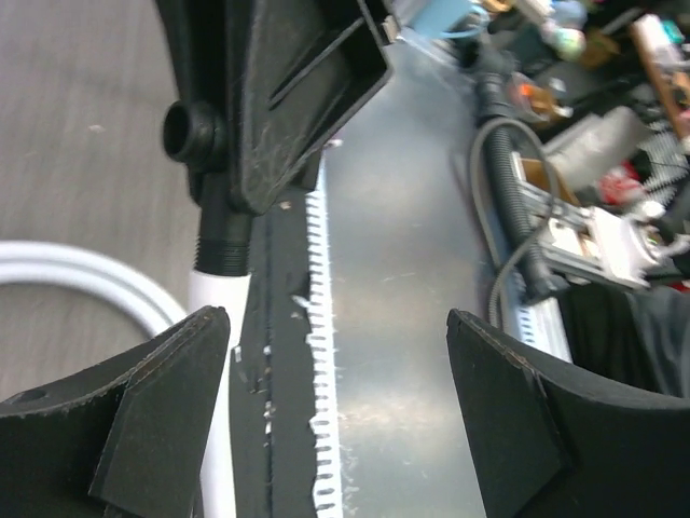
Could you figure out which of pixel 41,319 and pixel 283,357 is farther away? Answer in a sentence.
Pixel 283,357 is farther.
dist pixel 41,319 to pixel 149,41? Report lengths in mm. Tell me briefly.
Around 281 mm.
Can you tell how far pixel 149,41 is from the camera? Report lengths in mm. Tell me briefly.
About 404 mm.
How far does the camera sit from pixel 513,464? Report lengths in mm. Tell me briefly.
Somewhere near 91 mm.
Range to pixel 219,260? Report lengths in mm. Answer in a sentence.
Pixel 219,260 sits about 150 mm away.
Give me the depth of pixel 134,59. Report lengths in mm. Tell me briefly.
About 388 mm.
